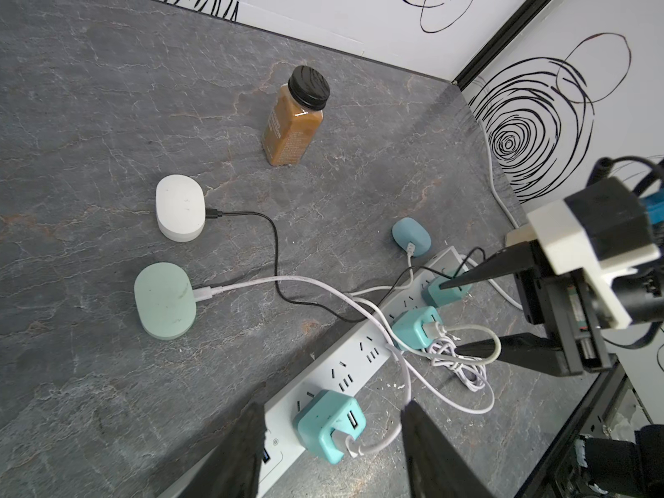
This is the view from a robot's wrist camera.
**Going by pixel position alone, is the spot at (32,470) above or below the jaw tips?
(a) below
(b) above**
(a) below

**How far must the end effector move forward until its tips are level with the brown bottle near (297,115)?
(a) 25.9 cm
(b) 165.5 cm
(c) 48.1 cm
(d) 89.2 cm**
(a) 25.9 cm

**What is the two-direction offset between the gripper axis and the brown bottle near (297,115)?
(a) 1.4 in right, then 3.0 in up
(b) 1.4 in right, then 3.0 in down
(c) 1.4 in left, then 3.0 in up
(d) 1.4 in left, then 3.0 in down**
(c) 1.4 in left, then 3.0 in up

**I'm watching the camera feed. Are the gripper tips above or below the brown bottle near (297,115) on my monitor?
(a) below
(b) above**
(a) below

